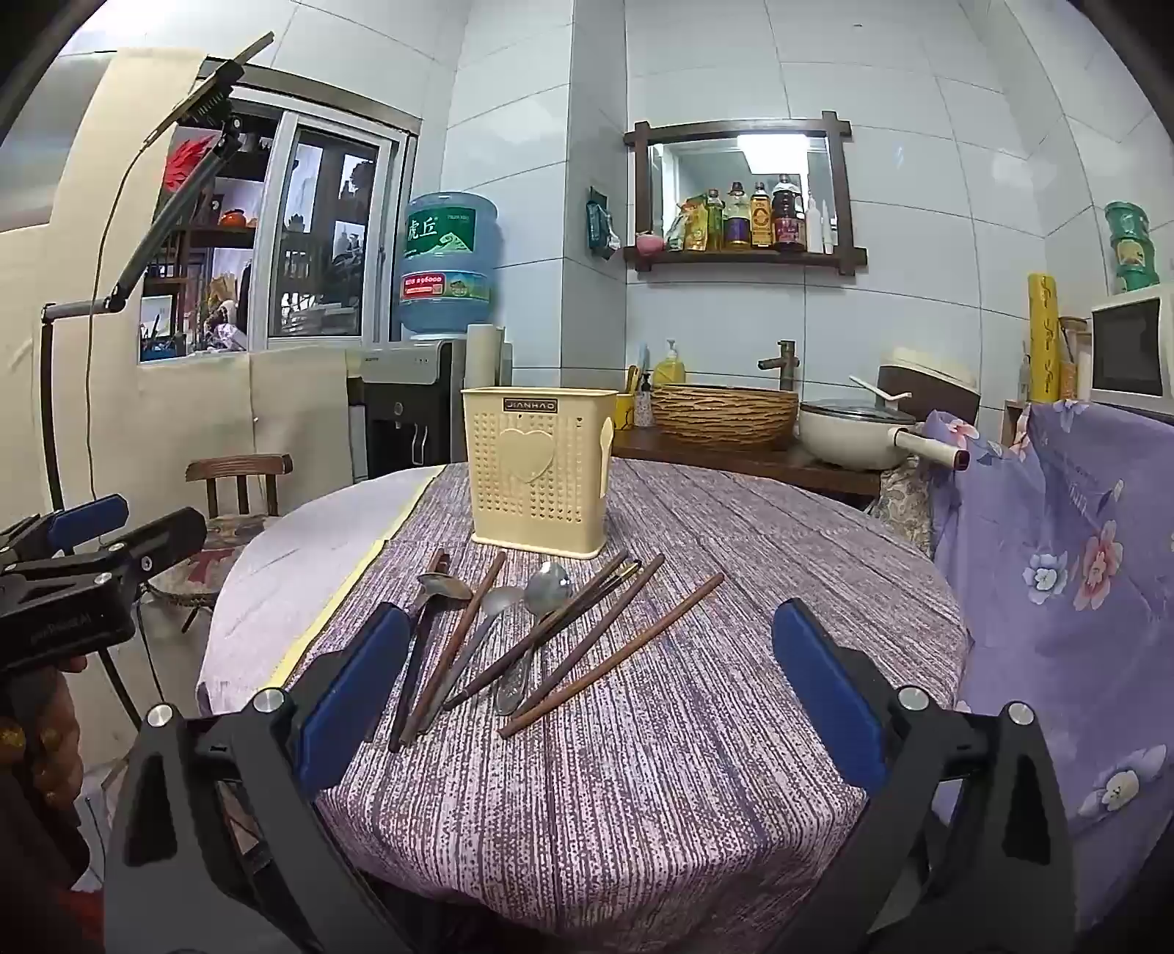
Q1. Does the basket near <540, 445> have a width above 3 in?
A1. Yes

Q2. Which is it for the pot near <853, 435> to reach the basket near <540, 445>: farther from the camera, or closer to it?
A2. Closer

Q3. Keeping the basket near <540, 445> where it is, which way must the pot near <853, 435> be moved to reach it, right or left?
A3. Left

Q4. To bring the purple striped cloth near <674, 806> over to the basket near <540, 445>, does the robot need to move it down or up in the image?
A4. Up

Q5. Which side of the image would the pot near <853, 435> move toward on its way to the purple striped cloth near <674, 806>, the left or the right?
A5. Left

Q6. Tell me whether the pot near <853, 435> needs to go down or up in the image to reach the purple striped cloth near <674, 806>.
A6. Down

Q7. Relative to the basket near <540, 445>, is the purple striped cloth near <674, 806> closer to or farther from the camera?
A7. Closer

